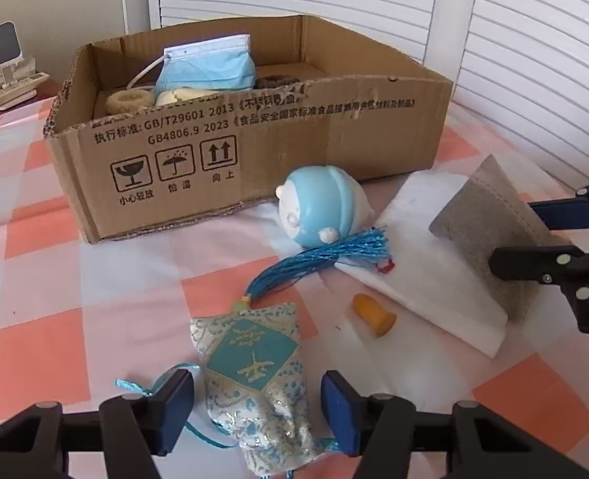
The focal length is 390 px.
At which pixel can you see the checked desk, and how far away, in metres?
(24, 269), 0.199 metres

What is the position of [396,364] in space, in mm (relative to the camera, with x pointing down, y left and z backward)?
(57, -48, -172)

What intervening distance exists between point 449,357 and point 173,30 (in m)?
0.392

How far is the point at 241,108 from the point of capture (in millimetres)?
198

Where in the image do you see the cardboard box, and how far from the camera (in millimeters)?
(262, 153), 222 millimeters

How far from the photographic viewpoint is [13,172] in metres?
0.273

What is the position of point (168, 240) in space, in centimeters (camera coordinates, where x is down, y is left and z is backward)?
(0.0, 7.4, -22.4)

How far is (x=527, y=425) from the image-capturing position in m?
0.149

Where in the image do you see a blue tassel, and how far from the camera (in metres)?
[346,248], 0.207 metres

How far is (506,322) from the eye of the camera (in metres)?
0.194

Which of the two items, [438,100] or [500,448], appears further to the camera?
[438,100]

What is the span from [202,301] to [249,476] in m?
0.091

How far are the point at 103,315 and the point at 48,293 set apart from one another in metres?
0.041

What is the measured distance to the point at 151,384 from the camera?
0.516ft

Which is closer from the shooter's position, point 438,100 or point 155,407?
point 155,407

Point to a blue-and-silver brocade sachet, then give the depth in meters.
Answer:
(256, 380), 0.136 meters

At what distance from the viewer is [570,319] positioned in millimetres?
198

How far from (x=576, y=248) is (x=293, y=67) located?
14.26 inches

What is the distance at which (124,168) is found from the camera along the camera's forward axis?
0.192m

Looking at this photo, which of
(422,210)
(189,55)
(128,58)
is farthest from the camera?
(128,58)

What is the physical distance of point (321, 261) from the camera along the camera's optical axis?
20.9 cm
